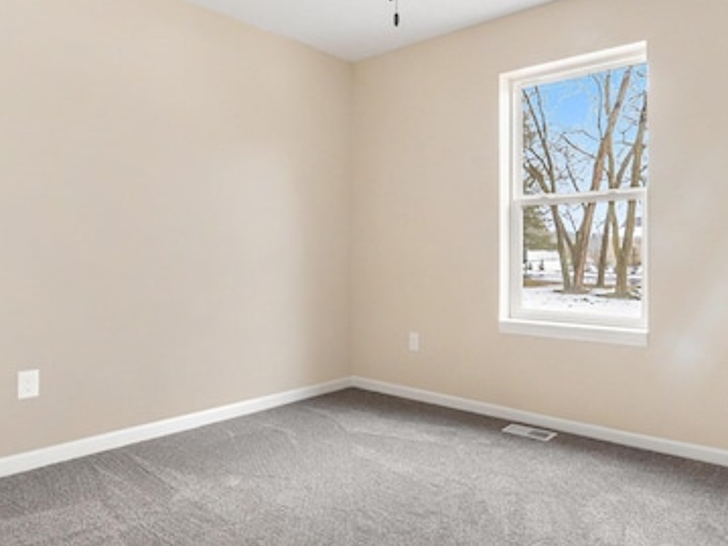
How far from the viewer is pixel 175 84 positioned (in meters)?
3.43

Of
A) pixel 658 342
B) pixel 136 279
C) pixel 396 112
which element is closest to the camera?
pixel 658 342

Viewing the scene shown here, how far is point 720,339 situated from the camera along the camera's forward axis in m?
2.54

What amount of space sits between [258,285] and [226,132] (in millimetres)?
966

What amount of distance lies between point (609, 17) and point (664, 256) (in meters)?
1.32

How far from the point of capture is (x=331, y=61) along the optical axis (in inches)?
167

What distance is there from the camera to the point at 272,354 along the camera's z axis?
393 centimetres

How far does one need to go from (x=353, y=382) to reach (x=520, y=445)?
1676 millimetres

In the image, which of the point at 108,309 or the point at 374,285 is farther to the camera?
the point at 374,285

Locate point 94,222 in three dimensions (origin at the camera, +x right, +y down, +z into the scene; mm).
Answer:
(-1341, -264, 3161)

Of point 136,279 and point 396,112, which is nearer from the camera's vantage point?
point 136,279

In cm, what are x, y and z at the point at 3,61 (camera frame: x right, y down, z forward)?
(-161, -96, 286)

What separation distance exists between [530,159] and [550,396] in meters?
1.44

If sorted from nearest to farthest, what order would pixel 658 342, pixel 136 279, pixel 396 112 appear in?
1. pixel 658 342
2. pixel 136 279
3. pixel 396 112

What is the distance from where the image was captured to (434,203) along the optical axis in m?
3.83

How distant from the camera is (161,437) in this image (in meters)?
3.39

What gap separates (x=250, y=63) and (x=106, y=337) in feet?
6.06

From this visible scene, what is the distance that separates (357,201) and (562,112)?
167 centimetres

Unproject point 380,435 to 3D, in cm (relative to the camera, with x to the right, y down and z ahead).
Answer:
(11, 90, 325)

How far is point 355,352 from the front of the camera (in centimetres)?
441

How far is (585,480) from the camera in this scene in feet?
8.19

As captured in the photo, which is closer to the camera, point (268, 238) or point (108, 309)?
point (108, 309)

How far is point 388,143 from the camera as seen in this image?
4120 mm
